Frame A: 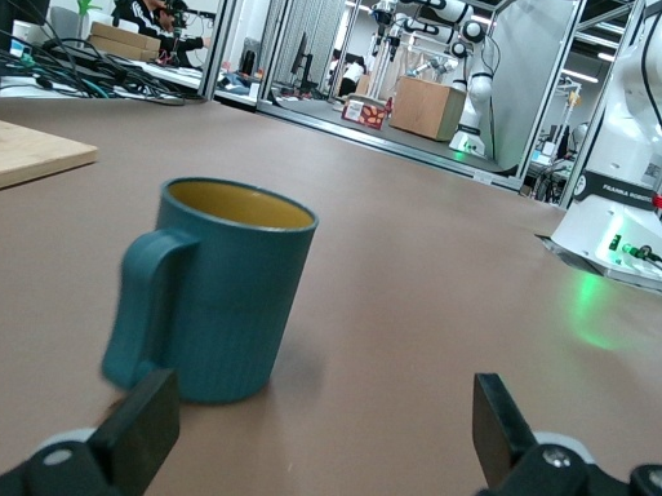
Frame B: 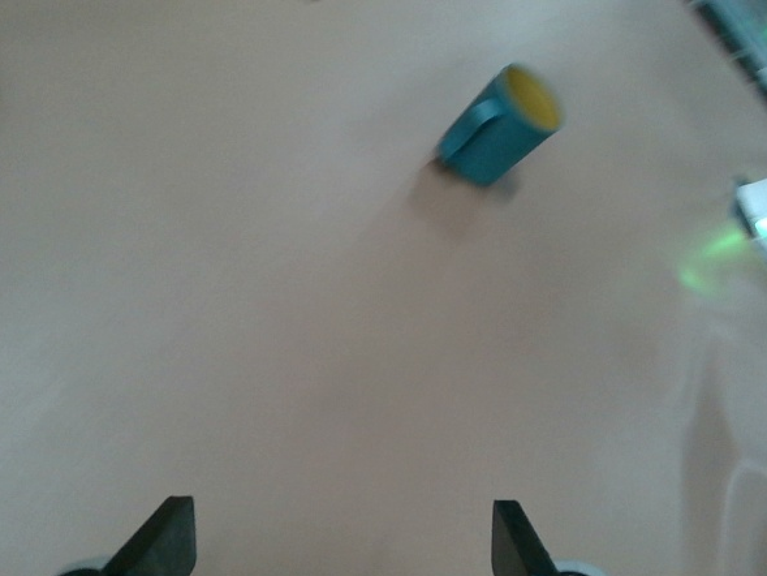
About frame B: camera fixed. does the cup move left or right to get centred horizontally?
left
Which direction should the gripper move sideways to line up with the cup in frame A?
left
